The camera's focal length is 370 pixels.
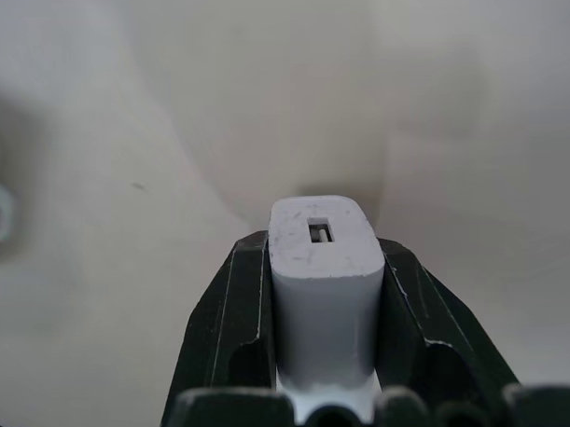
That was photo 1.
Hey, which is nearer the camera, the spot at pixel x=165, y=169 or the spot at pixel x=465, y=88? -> The spot at pixel x=465, y=88
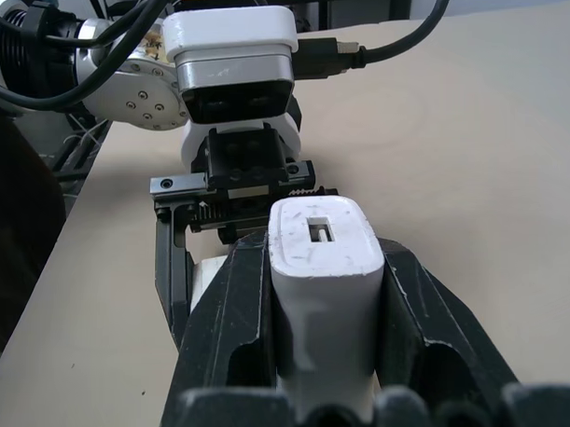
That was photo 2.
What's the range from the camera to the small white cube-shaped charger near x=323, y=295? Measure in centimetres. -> Around 6.7 centimetres
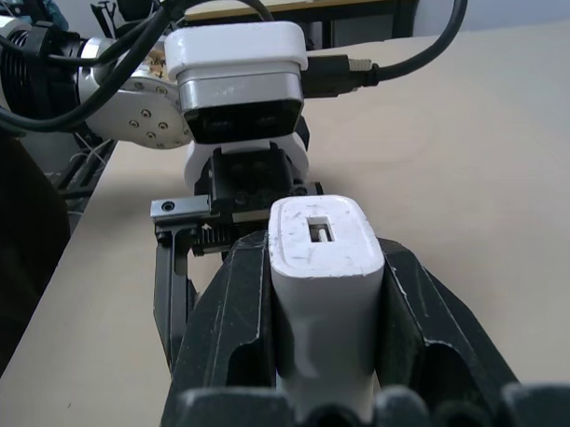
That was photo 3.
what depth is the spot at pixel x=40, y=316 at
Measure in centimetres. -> Around 22.5 centimetres
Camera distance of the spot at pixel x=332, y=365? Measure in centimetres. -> Around 7.6 centimetres
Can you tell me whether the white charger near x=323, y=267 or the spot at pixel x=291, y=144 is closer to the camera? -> The white charger near x=323, y=267
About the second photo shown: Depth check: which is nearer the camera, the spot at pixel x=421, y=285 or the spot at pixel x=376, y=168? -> The spot at pixel x=421, y=285
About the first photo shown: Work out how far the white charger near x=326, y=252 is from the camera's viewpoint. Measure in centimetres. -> Around 7.5 centimetres
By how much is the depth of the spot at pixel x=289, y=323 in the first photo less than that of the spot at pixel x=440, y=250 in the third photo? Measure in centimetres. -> 15.7 centimetres
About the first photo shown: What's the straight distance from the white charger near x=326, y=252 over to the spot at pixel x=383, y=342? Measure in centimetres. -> Around 2.1 centimetres
